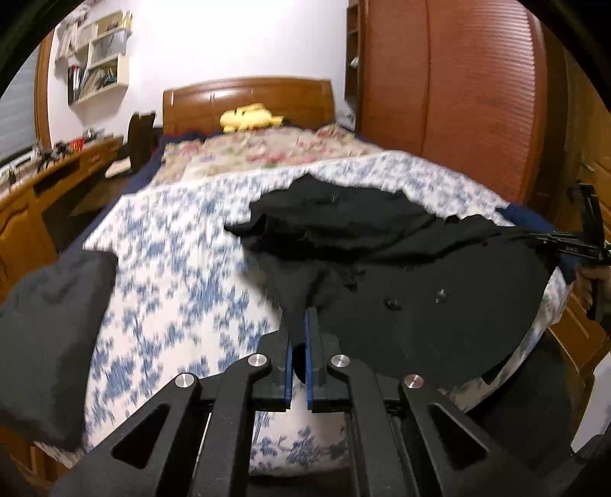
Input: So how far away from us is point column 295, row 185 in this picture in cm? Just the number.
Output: 65.5
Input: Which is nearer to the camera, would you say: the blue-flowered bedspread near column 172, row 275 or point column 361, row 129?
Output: blue-flowered bedspread near column 172, row 275
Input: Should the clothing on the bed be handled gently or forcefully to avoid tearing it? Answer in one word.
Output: Gently
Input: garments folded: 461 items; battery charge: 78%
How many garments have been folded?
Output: 461 items have been folded.
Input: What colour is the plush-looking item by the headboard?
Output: It is yellow.
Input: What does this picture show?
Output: A bedroom seen from a gripper's camera, with a dark garment spread out on a bed and another gripper reaching in from the right.
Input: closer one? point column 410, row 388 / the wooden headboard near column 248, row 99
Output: point column 410, row 388
